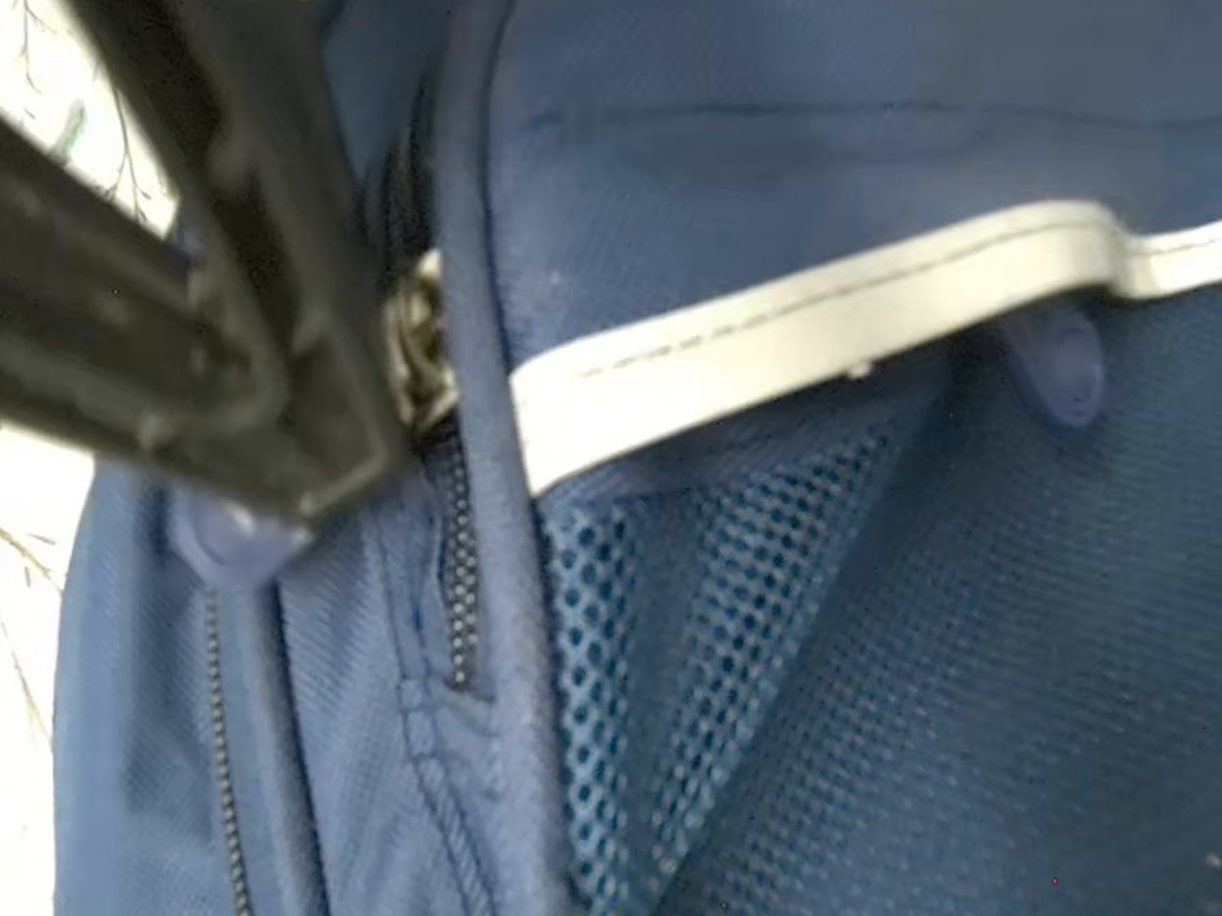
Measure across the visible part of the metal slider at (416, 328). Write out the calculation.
Real span ≈ 1.6 cm
Opposite edges: (408, 262), (429, 435)
Span in the image = √((429 − 408)² + (435 − 262)²) = 174 px
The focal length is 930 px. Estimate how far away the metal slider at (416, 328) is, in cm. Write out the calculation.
Distance = focal length × real span ÷ span in the image = 930 × 1.6 ÷ 174 = 8.6 cm
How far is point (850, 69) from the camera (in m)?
0.114
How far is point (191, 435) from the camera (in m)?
0.080
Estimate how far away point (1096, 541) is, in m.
0.110
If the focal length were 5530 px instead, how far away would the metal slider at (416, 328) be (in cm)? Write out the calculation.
Distance = focal length × real span ÷ span in the image = 5530 × 1.6 ÷ 174 = 50.9 cm
